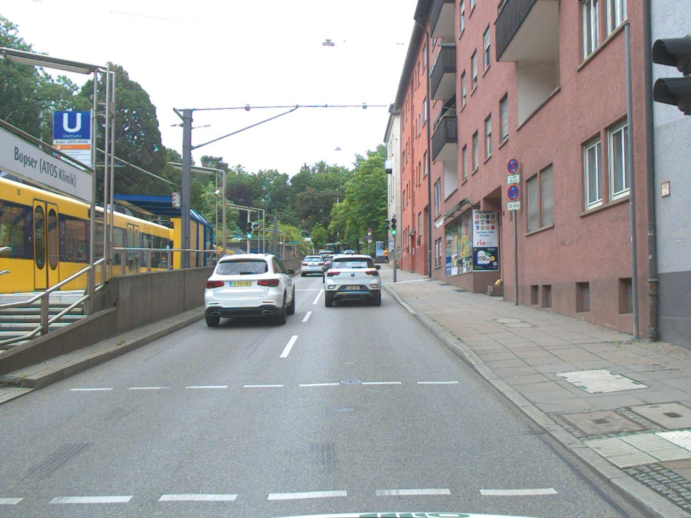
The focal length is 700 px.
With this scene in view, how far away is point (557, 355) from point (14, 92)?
46265mm

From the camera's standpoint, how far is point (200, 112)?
19444 mm

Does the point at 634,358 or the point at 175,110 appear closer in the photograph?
the point at 634,358

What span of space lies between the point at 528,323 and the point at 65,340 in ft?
27.8

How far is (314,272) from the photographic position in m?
50.2

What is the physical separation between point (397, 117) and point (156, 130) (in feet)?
94.8

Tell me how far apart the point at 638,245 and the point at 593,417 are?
4.98 m

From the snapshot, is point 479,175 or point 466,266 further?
point 466,266

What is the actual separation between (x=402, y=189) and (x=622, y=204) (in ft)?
141

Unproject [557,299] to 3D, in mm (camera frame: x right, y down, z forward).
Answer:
(4657, 850, 15113)

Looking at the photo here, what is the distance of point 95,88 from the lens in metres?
13.5

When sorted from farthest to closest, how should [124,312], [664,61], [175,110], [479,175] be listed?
[479,175]
[175,110]
[124,312]
[664,61]

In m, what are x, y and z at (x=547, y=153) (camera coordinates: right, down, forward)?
(4.64, -2.30, 15.83)

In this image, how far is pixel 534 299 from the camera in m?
17.1

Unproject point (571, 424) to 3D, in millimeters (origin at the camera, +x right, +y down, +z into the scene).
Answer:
(2045, 1429, 6232)

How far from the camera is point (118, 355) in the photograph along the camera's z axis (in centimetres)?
1155

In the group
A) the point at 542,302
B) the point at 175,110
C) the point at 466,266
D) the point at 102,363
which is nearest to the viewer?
the point at 102,363

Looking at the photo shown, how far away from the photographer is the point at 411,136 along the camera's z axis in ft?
154

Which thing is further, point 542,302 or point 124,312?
point 542,302

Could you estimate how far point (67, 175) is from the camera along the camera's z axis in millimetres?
11459

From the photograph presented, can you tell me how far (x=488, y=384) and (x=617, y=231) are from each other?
182 inches

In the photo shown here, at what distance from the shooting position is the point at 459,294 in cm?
2446

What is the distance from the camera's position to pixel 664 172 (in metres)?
9.95
